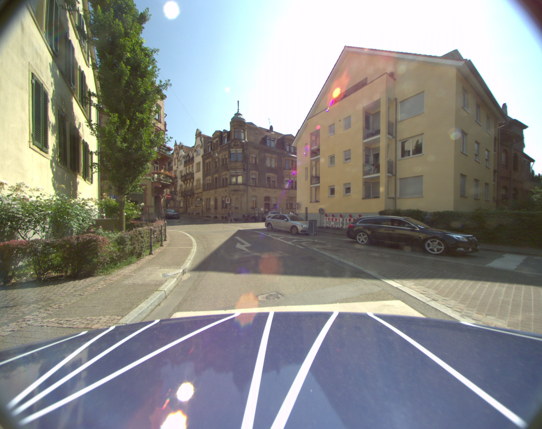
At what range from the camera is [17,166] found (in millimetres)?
4491

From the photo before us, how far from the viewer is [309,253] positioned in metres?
7.71

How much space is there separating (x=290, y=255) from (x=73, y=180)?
983cm

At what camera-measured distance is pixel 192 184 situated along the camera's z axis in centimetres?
4074

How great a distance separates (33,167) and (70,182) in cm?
328

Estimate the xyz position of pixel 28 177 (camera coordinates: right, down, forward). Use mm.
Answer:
(-6308, -1002, 4935)

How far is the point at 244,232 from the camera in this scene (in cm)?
1524

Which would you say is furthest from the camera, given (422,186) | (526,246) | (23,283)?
(422,186)

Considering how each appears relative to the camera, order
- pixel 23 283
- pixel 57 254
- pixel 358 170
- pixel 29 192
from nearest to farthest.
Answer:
pixel 57 254
pixel 23 283
pixel 29 192
pixel 358 170

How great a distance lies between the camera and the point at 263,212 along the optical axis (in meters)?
31.0

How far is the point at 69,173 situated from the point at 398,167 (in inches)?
727

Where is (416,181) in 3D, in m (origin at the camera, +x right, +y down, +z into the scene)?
(9.84, -2.38, 12.94)

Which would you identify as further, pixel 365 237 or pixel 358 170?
pixel 358 170

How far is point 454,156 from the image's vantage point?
11279 mm

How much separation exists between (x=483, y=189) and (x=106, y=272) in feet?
77.7

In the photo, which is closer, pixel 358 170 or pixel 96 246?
pixel 96 246

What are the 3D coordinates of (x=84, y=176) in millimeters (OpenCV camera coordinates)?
(-9297, -1972, 9421)

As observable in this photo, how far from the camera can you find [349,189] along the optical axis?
62.8 feet

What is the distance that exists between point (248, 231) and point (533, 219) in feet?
49.9

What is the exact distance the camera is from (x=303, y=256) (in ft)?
23.4

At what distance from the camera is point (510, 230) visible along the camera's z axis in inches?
337

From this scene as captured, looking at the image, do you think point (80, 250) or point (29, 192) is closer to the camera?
point (80, 250)

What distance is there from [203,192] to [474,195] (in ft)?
119
